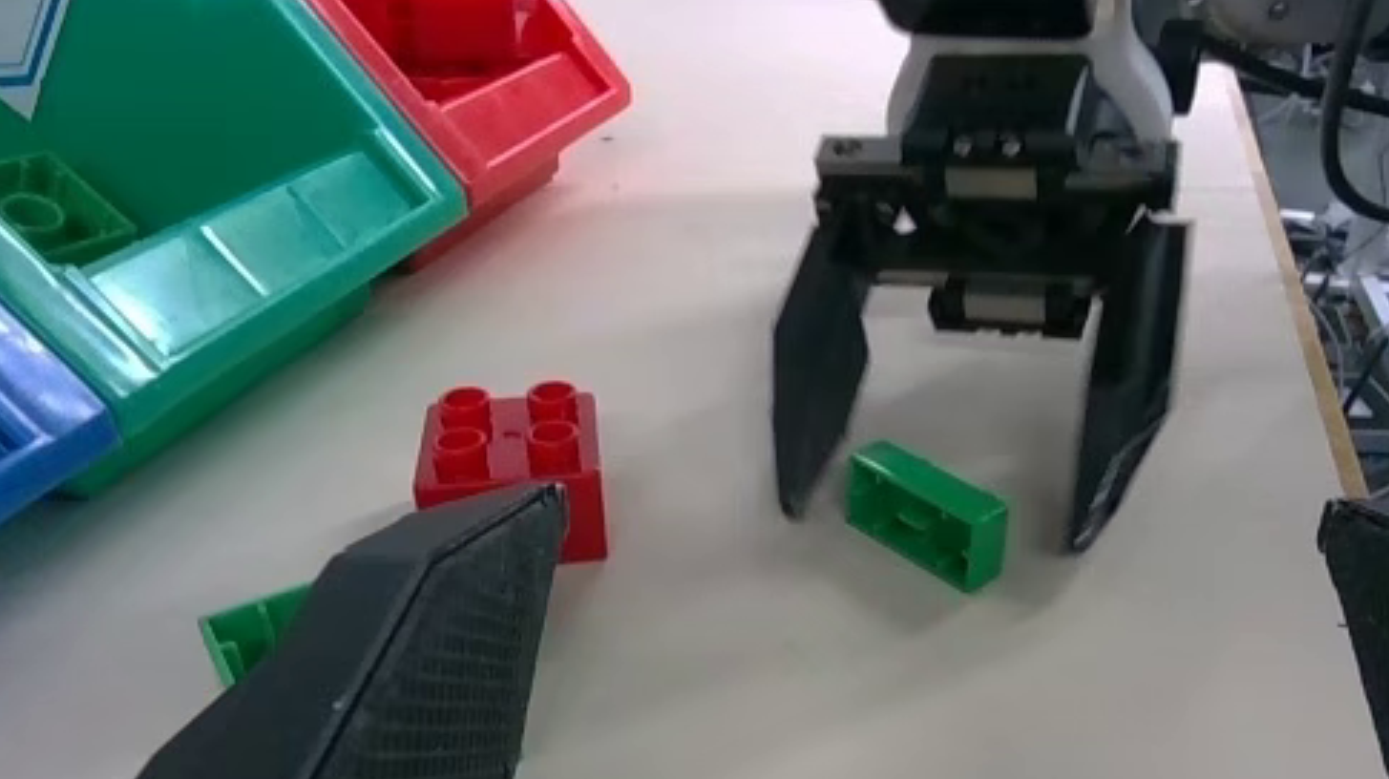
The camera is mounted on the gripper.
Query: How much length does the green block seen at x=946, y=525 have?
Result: 3.6 centimetres
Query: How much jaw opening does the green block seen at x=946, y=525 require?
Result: 1.8 centimetres
